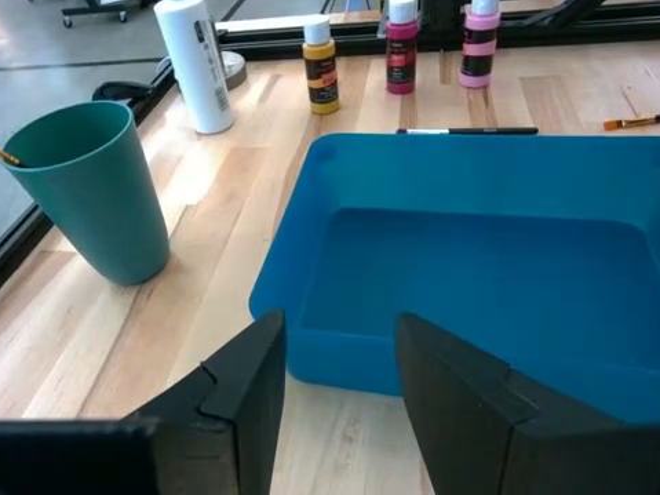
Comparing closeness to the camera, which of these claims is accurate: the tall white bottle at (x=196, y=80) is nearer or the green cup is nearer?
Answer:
the green cup is nearer
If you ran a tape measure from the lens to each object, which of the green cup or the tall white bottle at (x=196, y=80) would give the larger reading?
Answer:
the tall white bottle
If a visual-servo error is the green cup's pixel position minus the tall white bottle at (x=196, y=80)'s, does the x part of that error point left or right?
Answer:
left
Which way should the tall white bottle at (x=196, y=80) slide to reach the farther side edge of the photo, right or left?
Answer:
right
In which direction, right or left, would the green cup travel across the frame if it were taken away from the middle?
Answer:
left
